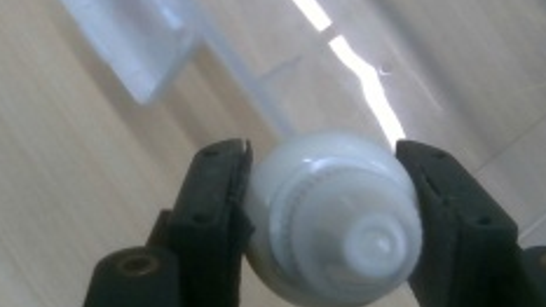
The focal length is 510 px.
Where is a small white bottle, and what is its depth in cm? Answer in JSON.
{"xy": [331, 195], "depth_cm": 7.8}
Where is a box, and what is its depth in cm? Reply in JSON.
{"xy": [507, 12], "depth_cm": 27.0}
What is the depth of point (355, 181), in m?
0.079
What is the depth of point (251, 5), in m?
0.265
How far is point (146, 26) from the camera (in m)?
0.193
